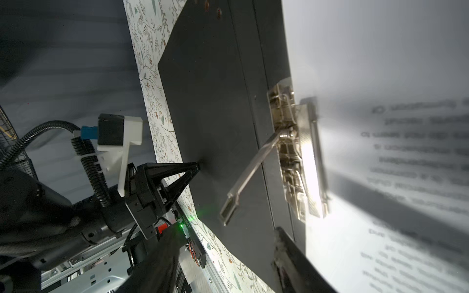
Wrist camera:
(1) In the hand cam, gripper up or down to aim squarely at the metal clip?
Solution: up
(2) How far ahead of your fingertips is the metal clip, counting only the way the gripper faces? (Unit: centimeters) Digits only.
Solution: 3.6
(3) What lateral offset do the fingertips have to make up to be aligned with the metal clip? (Unit: centimeters)
Solution: 4.6 to the right
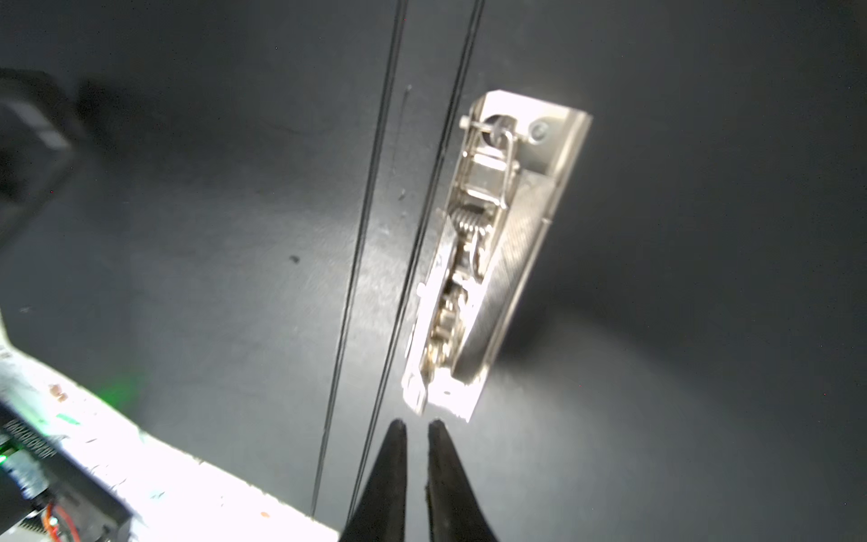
(4) In the hand cam, gripper up or down to aim squarely at the metal clip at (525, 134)?
Solution: up
(5) How far ahead of your fingertips is the metal clip, counting only the way the gripper faces? (Unit: centimeters) Digits only.
Solution: 2.7
(6) What lateral offset do the fingertips have to make up to be aligned with the metal clip? (Unit: centimeters)
Solution: 3.0 to the right
